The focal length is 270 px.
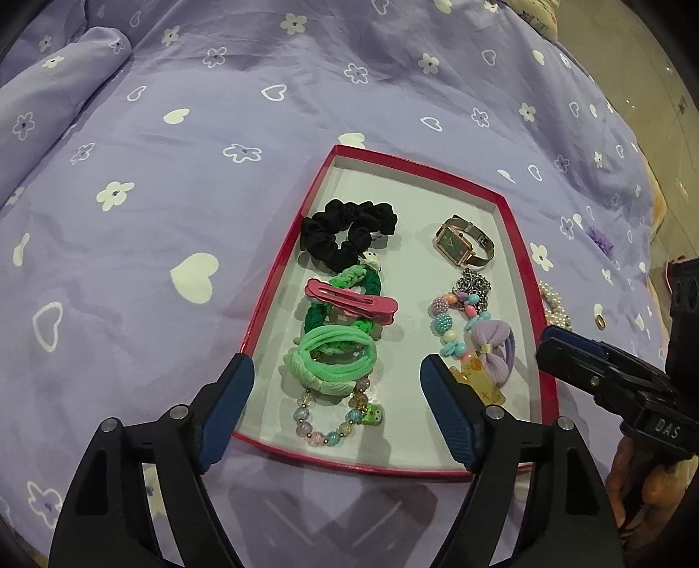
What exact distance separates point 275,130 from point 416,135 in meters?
0.20

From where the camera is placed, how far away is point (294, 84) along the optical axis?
0.31 metres

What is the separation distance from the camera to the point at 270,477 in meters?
0.11

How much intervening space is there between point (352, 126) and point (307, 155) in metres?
0.10

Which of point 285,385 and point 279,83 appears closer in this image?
point 285,385

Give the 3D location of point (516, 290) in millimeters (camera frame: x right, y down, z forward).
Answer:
(172, 3, 218)

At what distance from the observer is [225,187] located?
22.0 cm

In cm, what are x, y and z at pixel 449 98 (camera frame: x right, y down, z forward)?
(20.2, -33.9, 36.8)

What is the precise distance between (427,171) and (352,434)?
274 millimetres

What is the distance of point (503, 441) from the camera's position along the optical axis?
0.186 feet

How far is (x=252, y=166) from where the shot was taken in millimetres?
241

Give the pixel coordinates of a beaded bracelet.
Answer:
(332, 415)

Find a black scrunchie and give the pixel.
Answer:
(345,236)

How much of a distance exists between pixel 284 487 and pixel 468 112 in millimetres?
574

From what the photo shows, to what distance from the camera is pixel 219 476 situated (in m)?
0.11

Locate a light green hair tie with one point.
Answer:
(337, 356)

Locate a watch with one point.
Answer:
(463, 243)

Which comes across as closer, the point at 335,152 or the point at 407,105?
the point at 335,152

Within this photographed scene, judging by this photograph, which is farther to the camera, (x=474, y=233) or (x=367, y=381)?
(x=474, y=233)

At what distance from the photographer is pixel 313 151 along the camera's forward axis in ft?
0.92

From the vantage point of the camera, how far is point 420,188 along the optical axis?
0.29m

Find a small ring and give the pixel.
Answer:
[600, 322]

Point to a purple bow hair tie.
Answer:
(494, 350)
